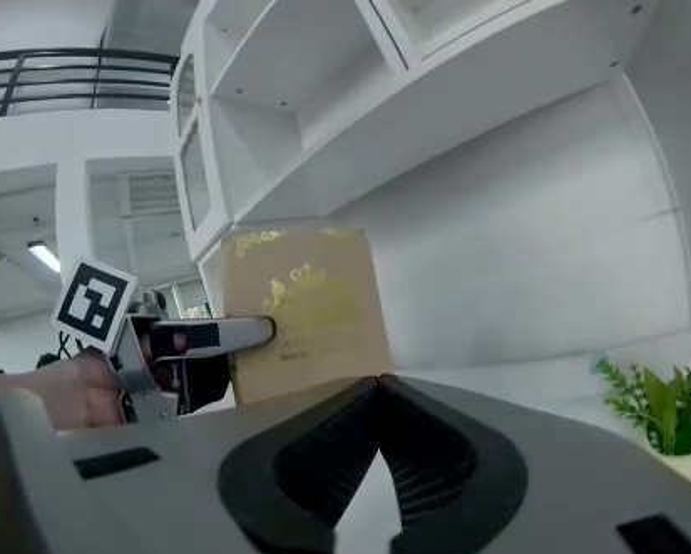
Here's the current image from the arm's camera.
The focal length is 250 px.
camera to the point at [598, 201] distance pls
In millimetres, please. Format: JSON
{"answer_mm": 274}

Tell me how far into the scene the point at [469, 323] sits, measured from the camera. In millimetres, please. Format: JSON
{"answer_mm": 483}

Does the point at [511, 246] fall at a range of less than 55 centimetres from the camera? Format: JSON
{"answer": true}

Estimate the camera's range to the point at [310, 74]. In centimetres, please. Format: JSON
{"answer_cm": 50.1}

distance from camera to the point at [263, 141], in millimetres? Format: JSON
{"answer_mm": 556}

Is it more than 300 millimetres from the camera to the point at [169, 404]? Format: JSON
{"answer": false}

